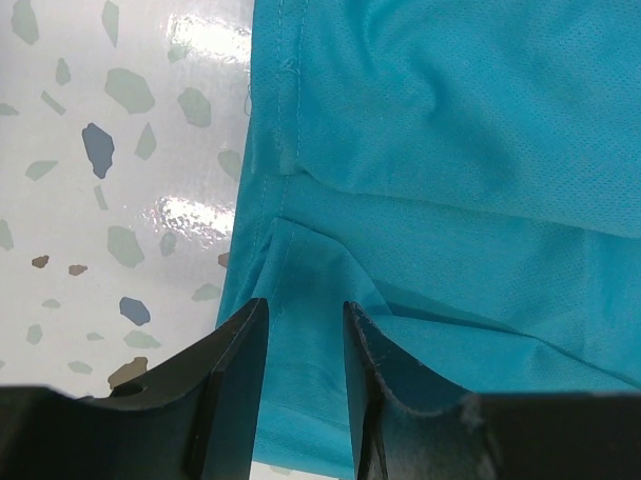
sensor-to-pixel (503, 164) distance: 15.1 cm.
pixel (506, 67) range from camera: 14.6 cm.
closer: pixel (594, 194) or pixel (152, 282): Pixel (594, 194).
pixel (141, 245) distance from viewpoint: 18.1 cm.
camera-to-pixel (322, 28) distance: 14.0 cm.
distance pixel (141, 245) to pixel (594, 194): 18.4 cm.
